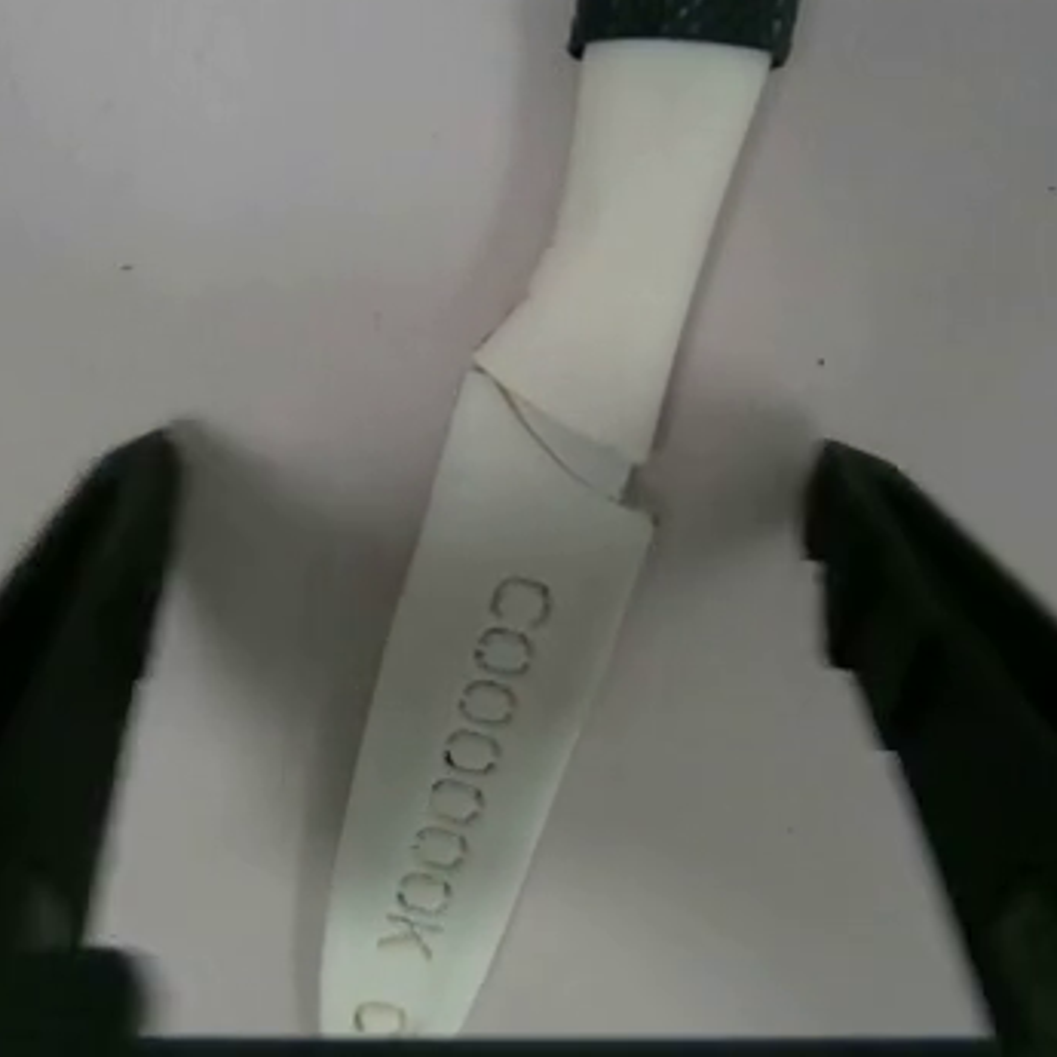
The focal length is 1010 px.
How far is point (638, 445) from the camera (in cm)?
11.8
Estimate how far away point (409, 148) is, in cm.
10.9
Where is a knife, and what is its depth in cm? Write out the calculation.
Location: (531, 553)
Endpoints: (443, 459), (652, 519)
Size in pixels = √((652 - 443)² + (519 - 459)²) = 217 px
Actual size ≈ 2.6 cm
Depth = focal length × actual size / size in pixels = 1010 × 2.6 / 217 = 12.1 cm
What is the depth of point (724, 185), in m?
0.11
